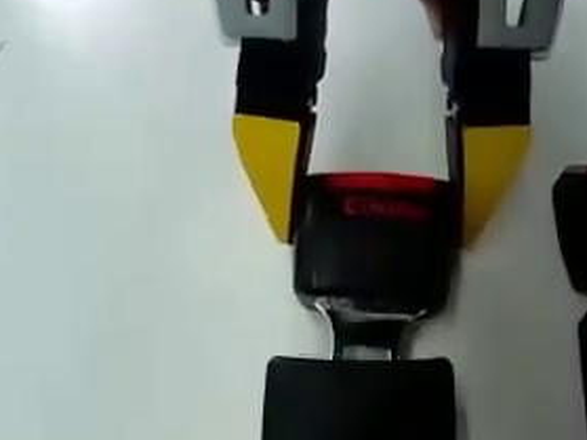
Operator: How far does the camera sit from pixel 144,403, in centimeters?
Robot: About 14 cm from the camera.
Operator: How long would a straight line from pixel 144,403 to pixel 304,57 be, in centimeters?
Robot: About 13 cm, straight-line.
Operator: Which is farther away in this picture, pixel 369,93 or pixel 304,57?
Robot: It would be pixel 369,93.
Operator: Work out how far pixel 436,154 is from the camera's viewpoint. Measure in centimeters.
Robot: Roughly 18 cm from the viewpoint.
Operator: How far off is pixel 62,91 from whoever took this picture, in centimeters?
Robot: Looks like 26 cm.
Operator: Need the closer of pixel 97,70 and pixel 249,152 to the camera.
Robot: It's pixel 249,152.
